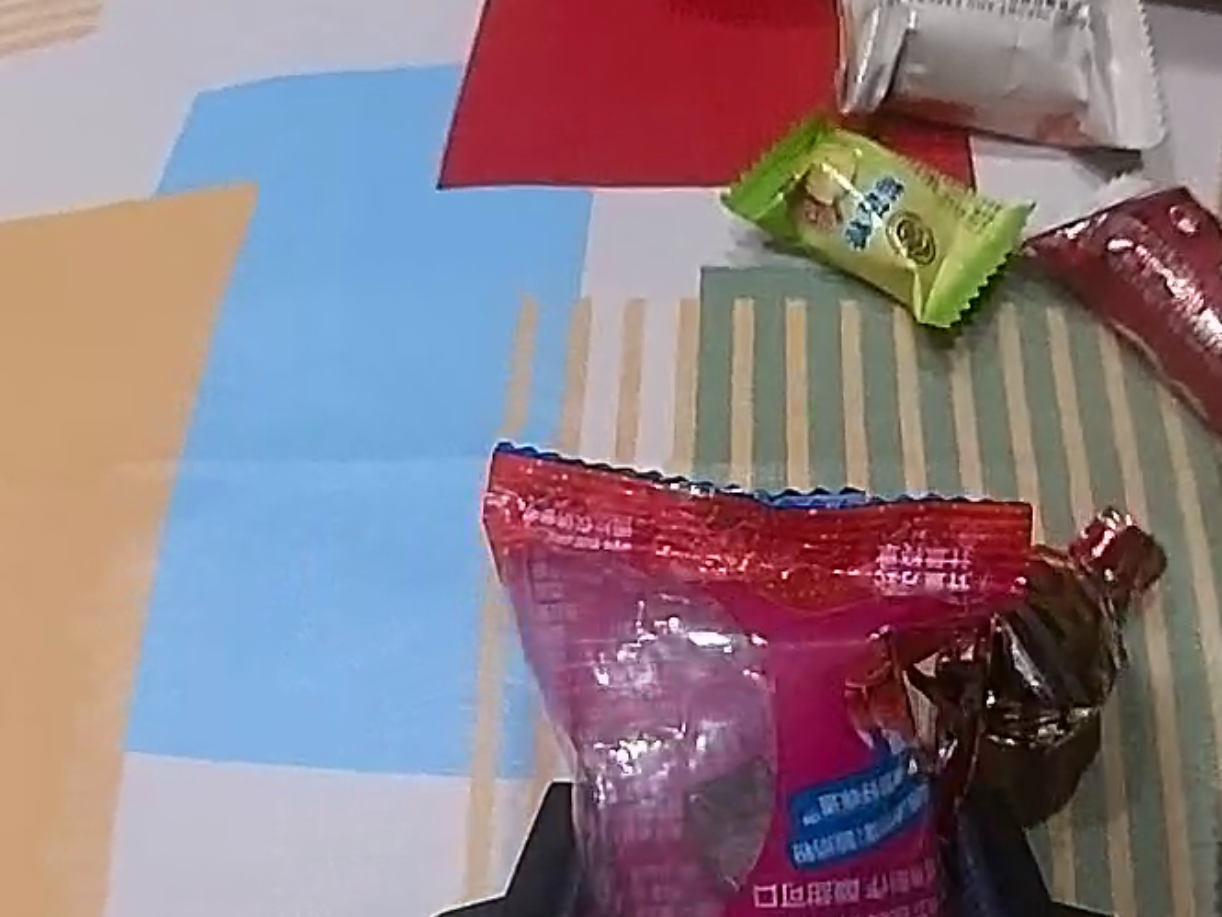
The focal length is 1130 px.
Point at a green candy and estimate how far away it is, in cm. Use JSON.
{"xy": [882, 212], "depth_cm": 17.1}
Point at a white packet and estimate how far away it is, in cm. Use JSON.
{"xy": [993, 37], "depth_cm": 17.9}
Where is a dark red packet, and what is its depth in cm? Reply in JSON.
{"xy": [1213, 331], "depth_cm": 16.1}
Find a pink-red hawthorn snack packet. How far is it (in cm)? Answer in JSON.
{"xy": [754, 754], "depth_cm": 9.7}
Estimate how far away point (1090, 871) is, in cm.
14.1
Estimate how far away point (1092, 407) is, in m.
0.173
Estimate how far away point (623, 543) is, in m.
0.108
